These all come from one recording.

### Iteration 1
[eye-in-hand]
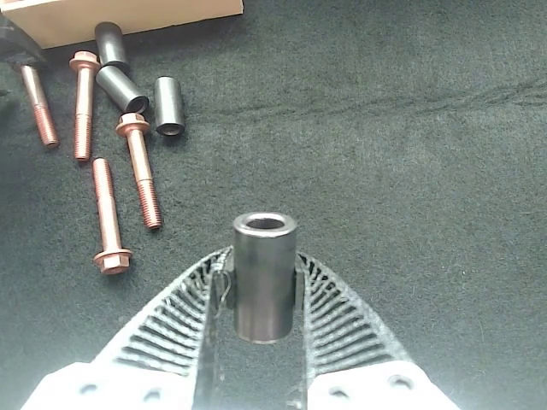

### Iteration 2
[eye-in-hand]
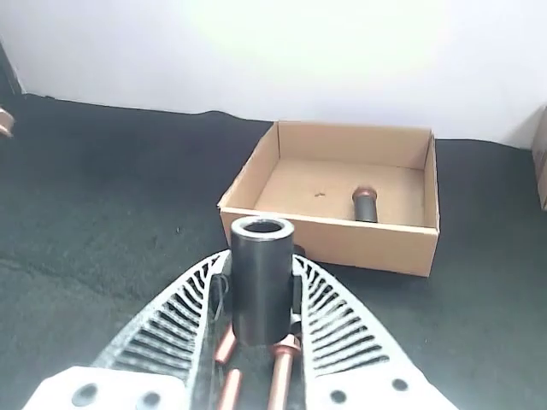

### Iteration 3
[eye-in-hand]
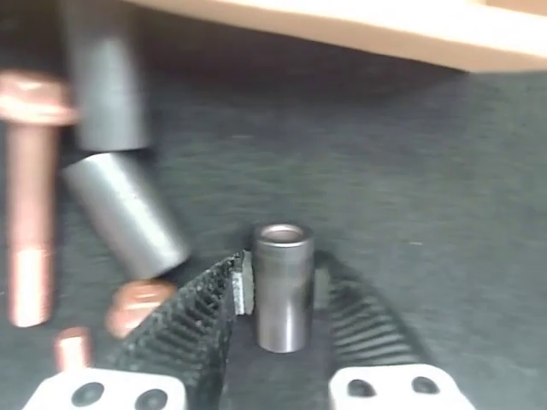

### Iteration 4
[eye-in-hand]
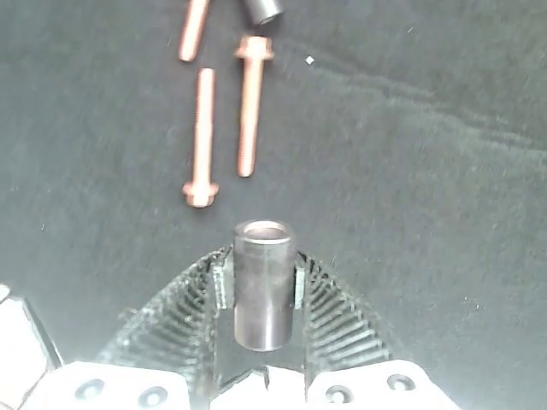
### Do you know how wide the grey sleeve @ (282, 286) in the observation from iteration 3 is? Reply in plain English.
The grey sleeve @ (282, 286) in the observation from iteration 3: about 0.016 m.

